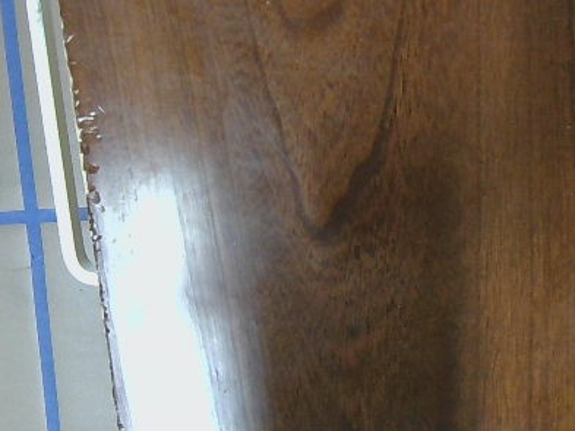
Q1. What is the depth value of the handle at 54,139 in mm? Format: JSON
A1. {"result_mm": 355}

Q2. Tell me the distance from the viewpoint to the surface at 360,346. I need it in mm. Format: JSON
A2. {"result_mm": 305}

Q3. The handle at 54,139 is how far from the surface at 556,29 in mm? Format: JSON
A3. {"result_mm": 248}

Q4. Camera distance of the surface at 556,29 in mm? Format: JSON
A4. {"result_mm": 283}

